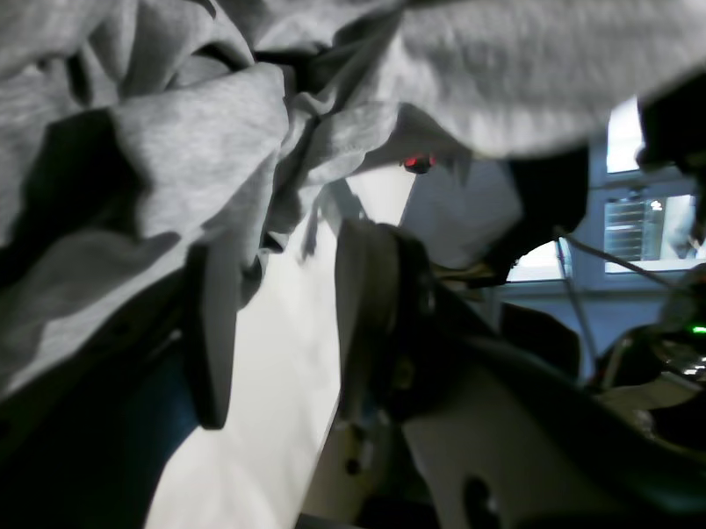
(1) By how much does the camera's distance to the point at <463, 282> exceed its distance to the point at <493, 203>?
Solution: 0.24 metres.
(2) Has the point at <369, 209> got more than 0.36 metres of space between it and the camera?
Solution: Yes.
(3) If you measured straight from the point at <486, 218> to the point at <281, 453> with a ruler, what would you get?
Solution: 1.32 metres.
